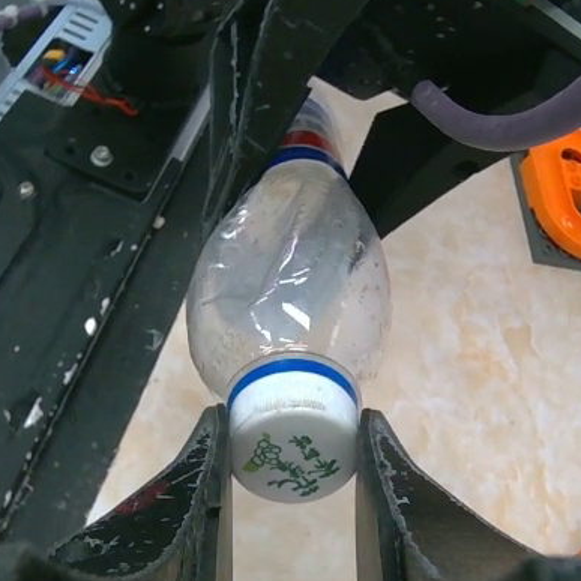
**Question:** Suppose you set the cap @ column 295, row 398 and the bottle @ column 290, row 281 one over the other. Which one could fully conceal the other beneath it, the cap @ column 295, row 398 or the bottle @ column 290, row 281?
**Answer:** the bottle

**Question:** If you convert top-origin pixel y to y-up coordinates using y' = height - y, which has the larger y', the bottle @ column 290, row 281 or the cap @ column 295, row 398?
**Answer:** the bottle

